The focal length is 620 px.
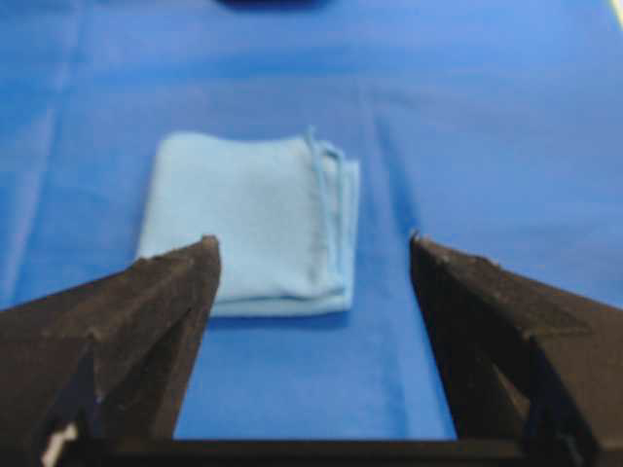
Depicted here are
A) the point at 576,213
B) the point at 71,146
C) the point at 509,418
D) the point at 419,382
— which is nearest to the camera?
the point at 509,418

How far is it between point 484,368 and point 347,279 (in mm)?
275

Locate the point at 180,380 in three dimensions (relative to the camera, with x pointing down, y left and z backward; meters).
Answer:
(0.033, 0.026, -0.136)

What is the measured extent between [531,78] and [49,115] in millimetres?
417

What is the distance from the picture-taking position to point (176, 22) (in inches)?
23.65

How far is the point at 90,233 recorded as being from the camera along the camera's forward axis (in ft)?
1.49

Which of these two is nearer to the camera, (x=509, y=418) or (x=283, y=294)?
(x=509, y=418)

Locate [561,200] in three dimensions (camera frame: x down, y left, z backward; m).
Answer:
(-0.021, -0.190, -0.452)

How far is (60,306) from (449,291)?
7.6 centimetres

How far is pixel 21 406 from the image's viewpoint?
90 millimetres

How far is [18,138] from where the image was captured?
20.34 inches

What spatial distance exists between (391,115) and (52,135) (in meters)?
0.28

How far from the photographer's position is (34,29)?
0.60m

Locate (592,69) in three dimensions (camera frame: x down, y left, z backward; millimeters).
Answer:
(-139, -254, -536)

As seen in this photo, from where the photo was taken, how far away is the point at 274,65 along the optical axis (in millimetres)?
558

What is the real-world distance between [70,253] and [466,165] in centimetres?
30.2

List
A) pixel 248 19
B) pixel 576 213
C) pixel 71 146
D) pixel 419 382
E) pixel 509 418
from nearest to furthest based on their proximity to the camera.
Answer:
pixel 509 418 → pixel 419 382 → pixel 576 213 → pixel 71 146 → pixel 248 19

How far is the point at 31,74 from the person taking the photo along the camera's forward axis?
56.4cm

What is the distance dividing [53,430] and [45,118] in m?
0.49

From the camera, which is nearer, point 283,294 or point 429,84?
point 283,294

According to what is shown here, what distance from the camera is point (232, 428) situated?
364 mm

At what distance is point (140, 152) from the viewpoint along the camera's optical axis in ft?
1.65

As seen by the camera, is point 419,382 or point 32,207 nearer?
point 419,382
